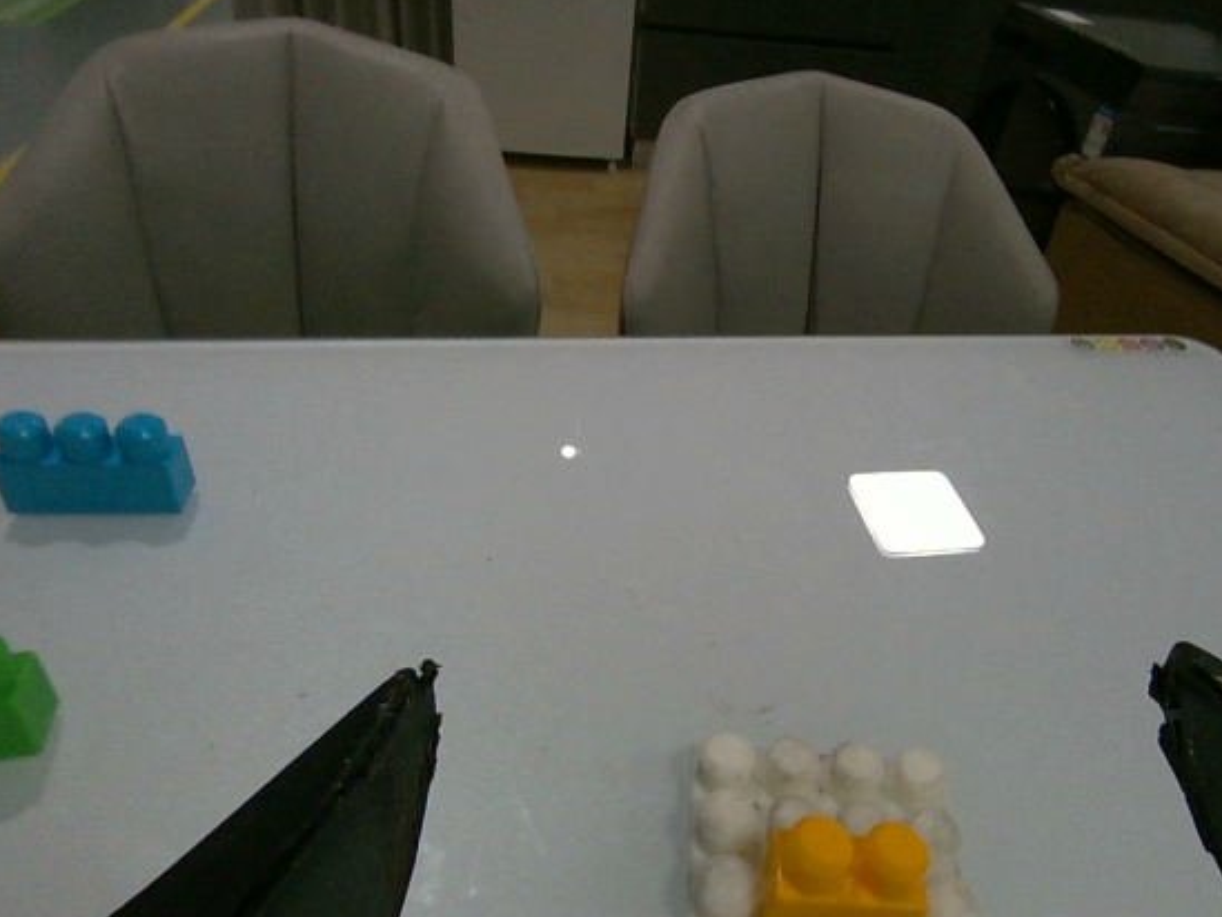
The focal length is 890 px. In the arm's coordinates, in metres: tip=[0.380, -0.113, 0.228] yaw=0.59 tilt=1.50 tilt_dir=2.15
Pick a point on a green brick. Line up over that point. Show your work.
Green brick: pixel (10, 699)
Going straight down, the gripper lands: below the picture
Offset right in the picture ≈ -0.267 m
Offset up in the picture ≈ 0.191 m
Picture right, in the arm's axes = (cos(yaw), sin(yaw)) = (cos(0.59), sin(0.59)) = (0.831, 0.556)
Picture up, in the arm's axes = (-sin(yaw), cos(yaw)) = (-0.556, 0.831)
Move = offset right * picture right + offset up * picture up = -0.267 * (0.831, 0.556) + 0.191 * (-0.556, 0.831) = (-0.328, 0.010) m
Target = tip + move = (0.380, -0.113) + (-0.328, 0.010) = (0.052, -0.103) m
Length of the move = sqrt((-0.328)^2 + 0.010^2) = 0.328 m
Lined up already (within 0.02 m)? 0.328 >= 0.02, so no
